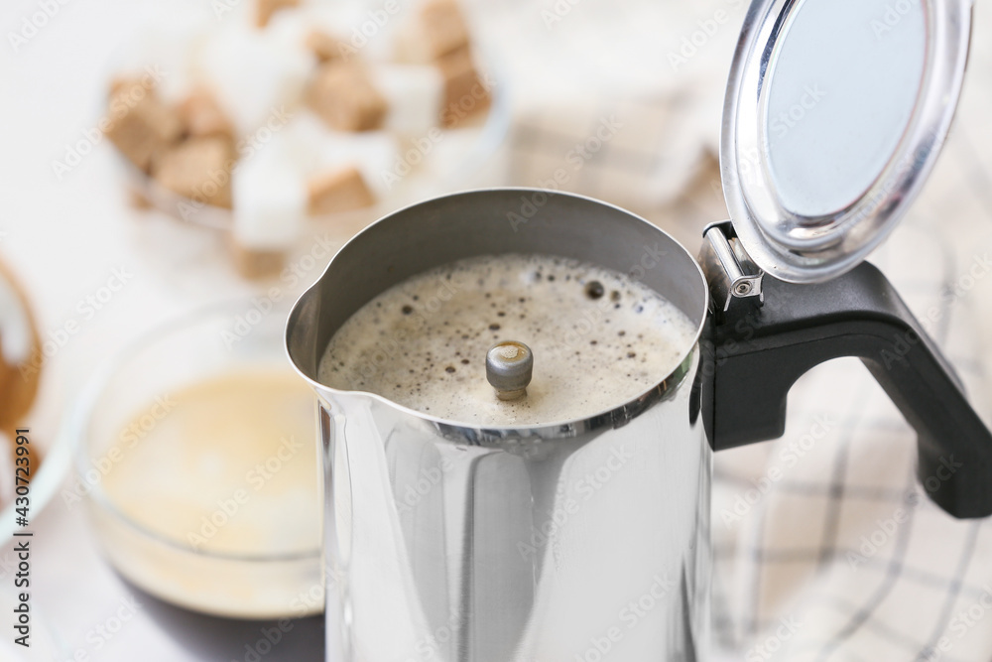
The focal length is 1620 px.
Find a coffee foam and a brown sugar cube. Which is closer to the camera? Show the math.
Coffee foam: at (518, 306), depth ~ 32.8 cm
Brown sugar cube: at (140, 123), depth ~ 45.7 cm
Compare the depths: 32.8 < 45.7
Closer to the camera: coffee foam
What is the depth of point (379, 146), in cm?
46.0
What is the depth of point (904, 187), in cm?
27.7
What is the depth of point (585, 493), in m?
0.292
